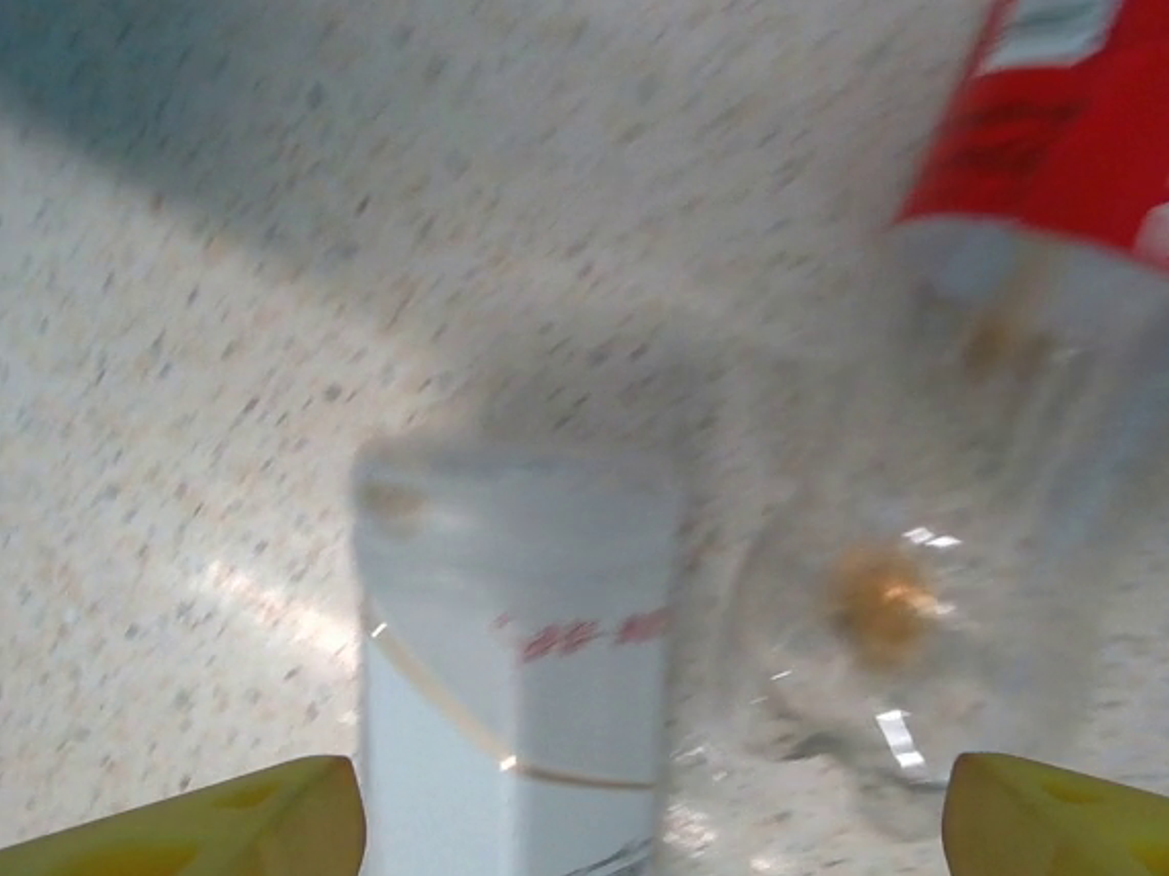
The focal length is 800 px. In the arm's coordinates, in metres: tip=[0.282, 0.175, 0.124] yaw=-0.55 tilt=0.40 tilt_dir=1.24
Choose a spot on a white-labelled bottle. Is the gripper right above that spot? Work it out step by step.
White-labelled bottle: pixel (516, 696)
Where the gripper would land: (690, 607)
Gap right in the image ≈ -0.028 m
Gap up in the image ≈ -0.003 m
Image right, in the arm's axes = (cos(yaw), sin(yaw)) = (cos(-0.55), sin(-0.55)) = (0.853, -0.523)
Image up, in the arm's axes = (-sin(yaw), cos(yaw)) = (0.523, 0.853)
Move = gap right × image right + gap up × image up = -0.028 × (0.853, -0.523) + (-0.003) × (0.523, 0.853) = (-0.025, 0.012) m
Goal = tip + move = (0.282, 0.175) + (-0.025, 0.012) = (0.257, 0.187) m
Distance to move = √((-0.025)² + 0.012²) = 0.028 m
Lined up (within 0.02 m)? 0.028 ≥ 0.02, so no
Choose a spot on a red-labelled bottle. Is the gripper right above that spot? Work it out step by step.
Red-labelled bottle: pixel (1090, 123)
Where the gripper would land: (690, 607)
Gap right in the image ≈ 0.064 m
Gap up in the image ≈ 0.090 m
Image right, in the arm's axes = (cos(yaw), sin(yaw)) = (cos(-0.55), sin(-0.55)) = (0.853, -0.523)
Image up, in the arm's axes = (-sin(yaw), cos(yaw)) = (0.523, 0.853)
Move = gap right × image right + gap up × image up = 0.064 × (0.853, -0.523) + 0.090 × (0.523, 0.853) = (0.102, 0.043) m
Goal = tip + move = (0.282, 0.175) + (0.102, 0.043) = (0.384, 0.218) m
Distance to move = √(0.102² + 0.043²) = 0.111 m
Lined up (within 0.02 m)? 0.111 ≥ 0.02, so no
